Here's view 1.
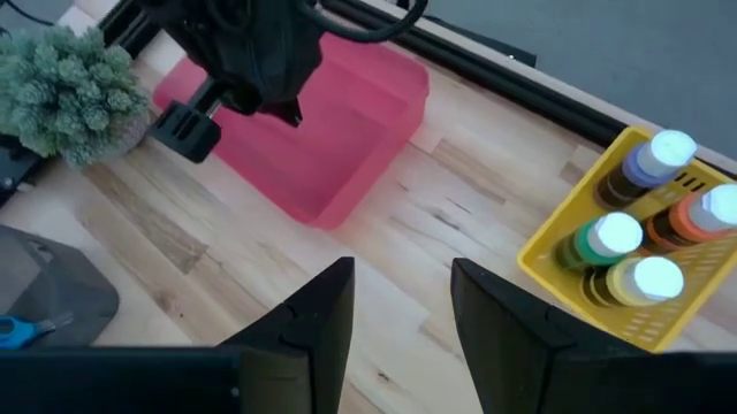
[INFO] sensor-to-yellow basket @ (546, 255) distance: 33.4 cm.
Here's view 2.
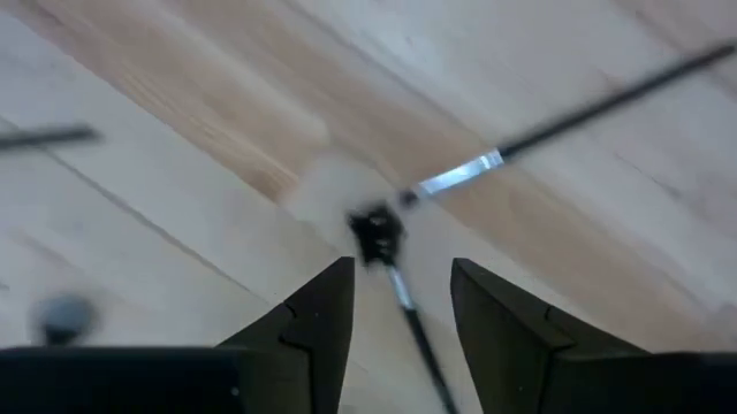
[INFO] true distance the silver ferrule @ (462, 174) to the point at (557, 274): 6.6 cm.
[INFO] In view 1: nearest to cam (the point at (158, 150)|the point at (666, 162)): The point at (666, 162).
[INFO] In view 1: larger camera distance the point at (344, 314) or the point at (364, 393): The point at (364, 393).
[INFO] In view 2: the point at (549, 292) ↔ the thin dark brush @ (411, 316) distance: 6.6 cm.
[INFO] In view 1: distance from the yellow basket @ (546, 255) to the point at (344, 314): 29.7 cm.
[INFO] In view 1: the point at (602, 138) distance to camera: 35.8 cm.
